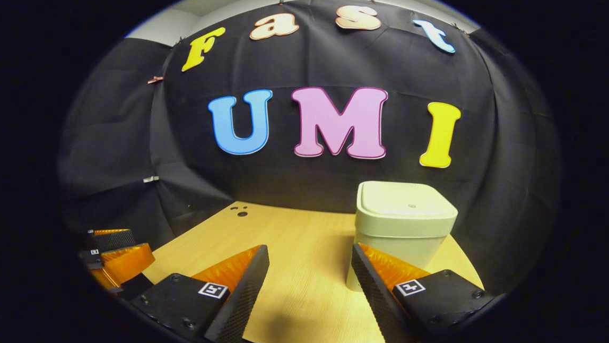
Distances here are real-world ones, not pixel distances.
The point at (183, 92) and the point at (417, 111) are 1041 millimetres apart.
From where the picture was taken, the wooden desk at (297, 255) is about 518 millimetres away.
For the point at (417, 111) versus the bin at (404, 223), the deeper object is the point at (417, 111).
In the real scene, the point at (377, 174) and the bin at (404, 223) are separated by 430 millimetres, point to point.
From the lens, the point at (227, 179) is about 791 millimetres away.
